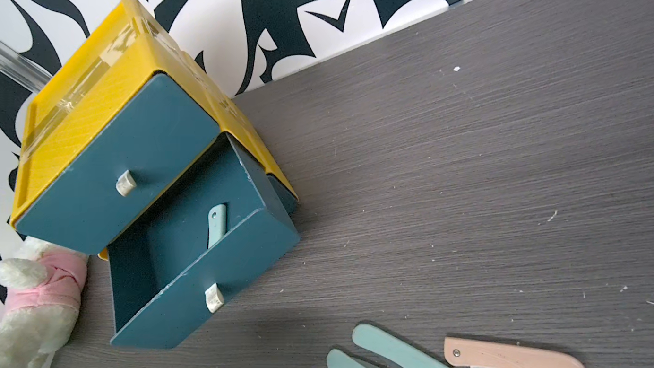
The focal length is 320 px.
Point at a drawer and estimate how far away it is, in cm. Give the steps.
Location: (162, 131)
Endpoints: (54, 242), (192, 99)
Apparent span = sqrt((192 - 54)^2 + (242 - 99)^2) = 199 px
Actual span ≈ 18.0 cm
Depth = focal length * actual span / apparent span = 320 * 18.0 / 199 = 28.9 cm
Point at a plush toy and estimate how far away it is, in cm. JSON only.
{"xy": [42, 277], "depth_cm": 50.2}
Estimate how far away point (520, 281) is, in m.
0.28
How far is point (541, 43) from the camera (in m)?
0.36
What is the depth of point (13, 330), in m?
0.45
